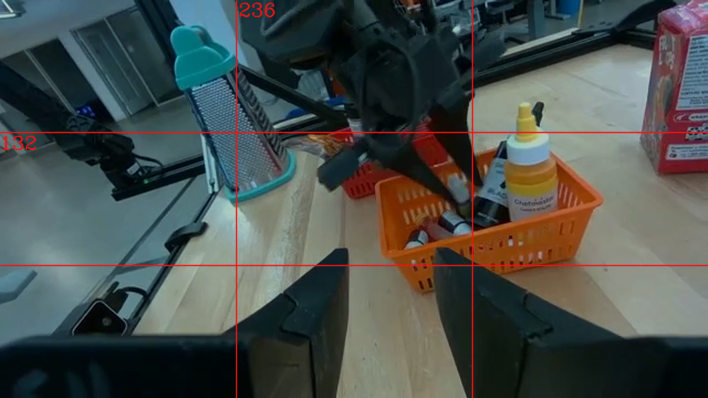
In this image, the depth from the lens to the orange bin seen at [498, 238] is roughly 24.7 cm.
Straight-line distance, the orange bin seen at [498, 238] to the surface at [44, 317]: 279.9 cm.
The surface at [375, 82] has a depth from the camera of 25.0 cm.
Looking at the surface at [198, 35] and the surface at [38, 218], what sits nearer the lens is the surface at [198, 35].
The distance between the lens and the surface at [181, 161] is 77.3 cm.
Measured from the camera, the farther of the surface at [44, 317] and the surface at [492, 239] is the surface at [44, 317].
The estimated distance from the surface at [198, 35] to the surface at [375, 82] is 34.6 cm.
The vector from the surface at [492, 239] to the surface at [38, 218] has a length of 483.4 cm.
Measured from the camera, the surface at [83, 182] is 414.9 cm away.
